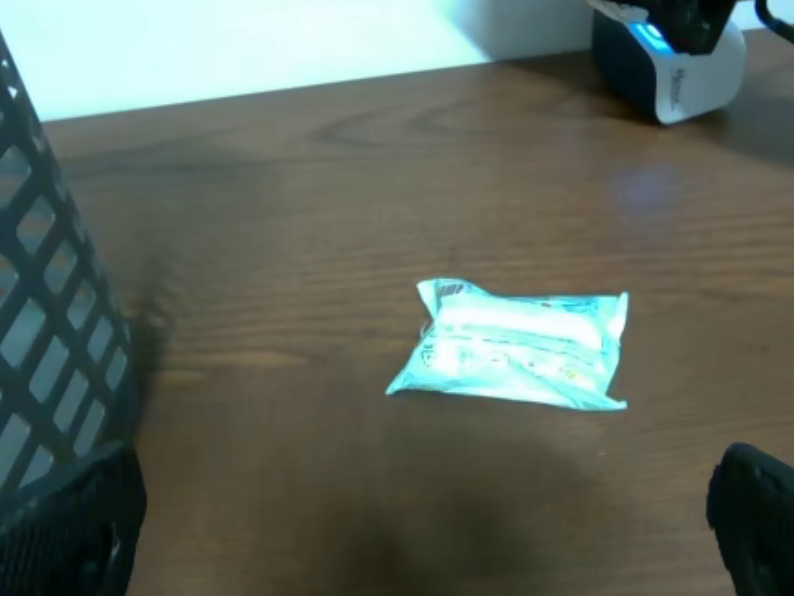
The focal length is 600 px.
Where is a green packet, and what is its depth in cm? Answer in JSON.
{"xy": [521, 349], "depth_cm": 31.9}
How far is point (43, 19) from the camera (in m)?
0.521
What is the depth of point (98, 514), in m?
0.087
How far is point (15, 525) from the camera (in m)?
0.070
